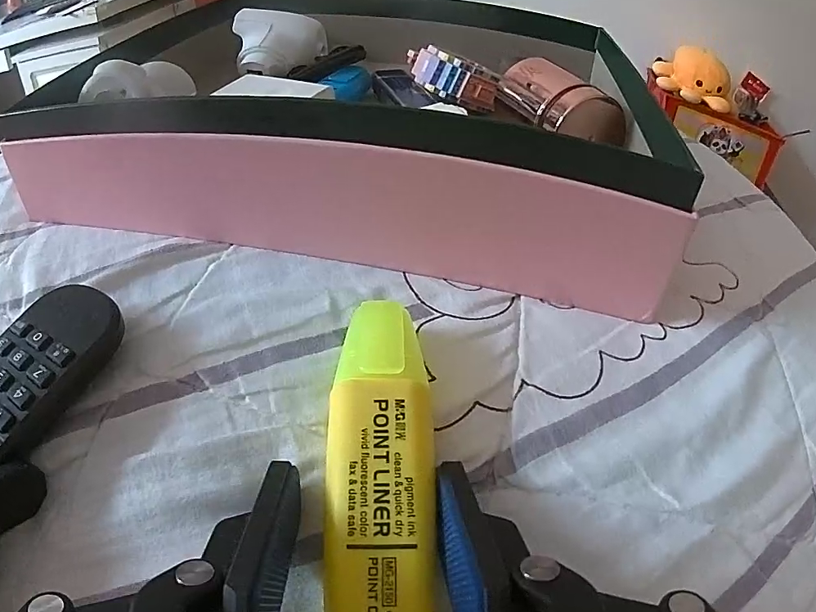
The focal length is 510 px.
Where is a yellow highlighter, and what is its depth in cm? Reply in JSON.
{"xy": [378, 532], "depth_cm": 10.0}
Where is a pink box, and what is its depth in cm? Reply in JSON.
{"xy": [592, 247], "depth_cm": 14.0}
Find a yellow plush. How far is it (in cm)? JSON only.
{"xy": [692, 74], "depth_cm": 76.2}
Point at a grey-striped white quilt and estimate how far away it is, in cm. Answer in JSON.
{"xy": [728, 450], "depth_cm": 11.6}
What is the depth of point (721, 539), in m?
0.10
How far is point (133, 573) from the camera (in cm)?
10.0
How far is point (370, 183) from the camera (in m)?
0.15
